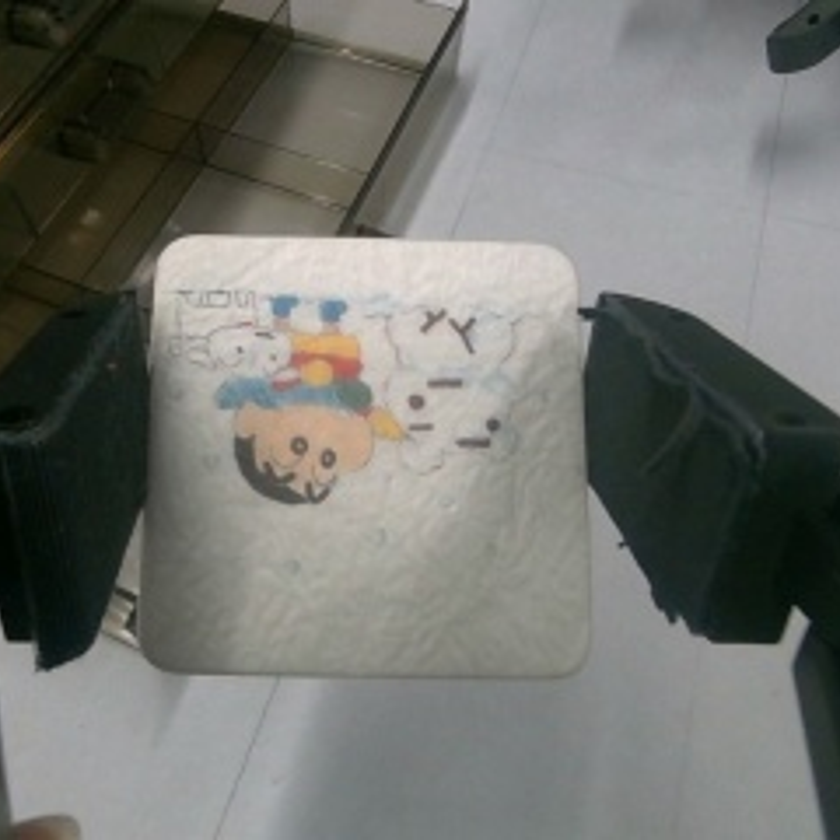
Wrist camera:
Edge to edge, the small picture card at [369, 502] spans 2.0 in.
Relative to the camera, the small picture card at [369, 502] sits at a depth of 3.3 in.
